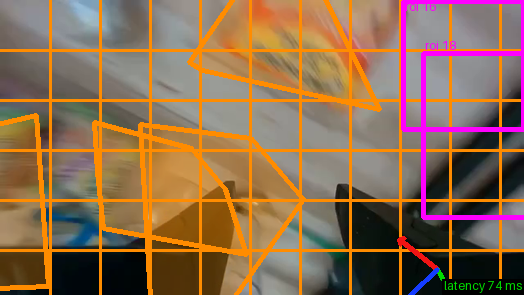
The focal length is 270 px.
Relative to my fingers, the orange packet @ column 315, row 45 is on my right.
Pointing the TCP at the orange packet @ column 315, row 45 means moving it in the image up.
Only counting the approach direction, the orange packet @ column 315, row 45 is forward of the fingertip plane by 17 cm.
